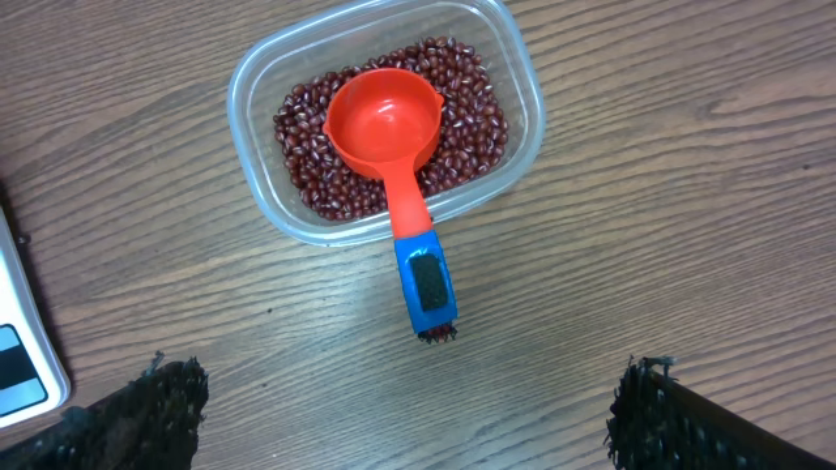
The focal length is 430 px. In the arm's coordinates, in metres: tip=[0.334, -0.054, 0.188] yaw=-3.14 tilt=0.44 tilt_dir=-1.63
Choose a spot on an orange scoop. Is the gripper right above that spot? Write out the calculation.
Orange scoop: at (382, 120)
Going straight down, the gripper lands at: (408, 311)
Error right in the picture ≈ -0.017 m
Error up in the picture ≈ 0.104 m
Picture right, in the arm's axes = (cos(yaw), sin(yaw)) = (cos(-3.14), sin(-3.14)) = (-1.000, -0.002)
Picture up, in the arm's axes = (-sin(yaw), cos(yaw)) = (0.002, -1.000)
Move = error right × picture right + error up × picture up = -0.017 × (-1.000, -0.002) + 0.104 × (0.002, -1.000) = (0.017, -0.104) m
Target = tip + move = (0.334, -0.054) + (0.017, -0.104) = (0.351, -0.158) m
Length of the move = √(0.017² + (-0.104)²) = 0.105 m
Lined up (within 0.02 m)? 0.105 ≥ 0.02, so no
